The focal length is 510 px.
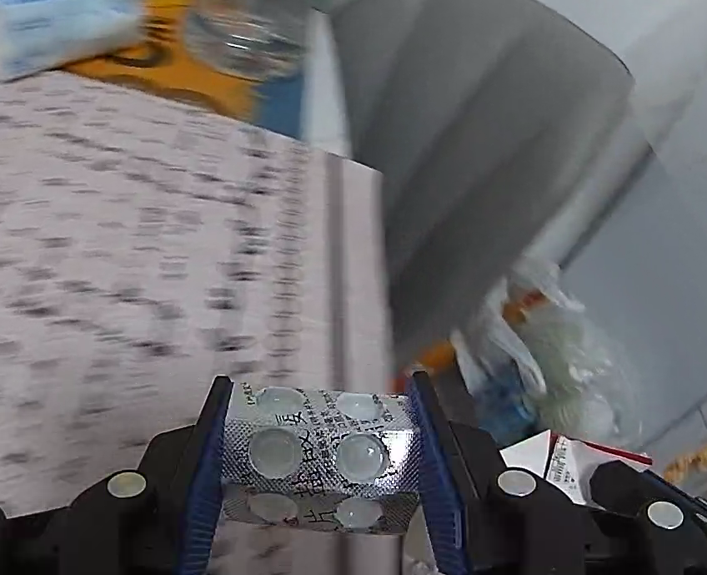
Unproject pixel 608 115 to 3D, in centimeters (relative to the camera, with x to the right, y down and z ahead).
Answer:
(29.3, -19.0, 51.0)

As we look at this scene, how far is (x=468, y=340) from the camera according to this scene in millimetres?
1013

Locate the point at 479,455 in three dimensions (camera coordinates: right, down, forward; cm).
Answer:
(2.4, 3.2, 9.2)

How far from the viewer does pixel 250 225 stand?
287 millimetres

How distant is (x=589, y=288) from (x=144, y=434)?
1.068 metres

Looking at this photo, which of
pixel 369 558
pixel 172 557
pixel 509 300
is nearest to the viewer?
pixel 172 557

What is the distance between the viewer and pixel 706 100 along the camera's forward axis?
786mm

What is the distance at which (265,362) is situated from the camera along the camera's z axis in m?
0.229

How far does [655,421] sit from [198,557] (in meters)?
0.983

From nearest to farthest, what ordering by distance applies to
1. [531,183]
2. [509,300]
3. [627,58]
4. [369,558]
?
[369,558] < [531,183] < [627,58] < [509,300]

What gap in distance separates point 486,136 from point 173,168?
46.2 centimetres

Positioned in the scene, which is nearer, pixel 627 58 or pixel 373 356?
pixel 373 356

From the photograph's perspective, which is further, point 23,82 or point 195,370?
point 23,82

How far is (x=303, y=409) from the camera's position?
112 mm

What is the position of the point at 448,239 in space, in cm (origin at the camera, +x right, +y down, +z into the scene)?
(12.4, -6.2, 65.4)

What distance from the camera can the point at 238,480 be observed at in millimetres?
105

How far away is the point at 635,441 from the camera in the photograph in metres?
0.852

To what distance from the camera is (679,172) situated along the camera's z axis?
855 millimetres

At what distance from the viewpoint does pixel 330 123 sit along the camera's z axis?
421mm

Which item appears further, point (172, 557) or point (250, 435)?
point (250, 435)

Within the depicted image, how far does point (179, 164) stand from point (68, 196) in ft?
0.254

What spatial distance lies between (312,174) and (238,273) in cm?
12.0

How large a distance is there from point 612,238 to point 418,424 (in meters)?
1.071
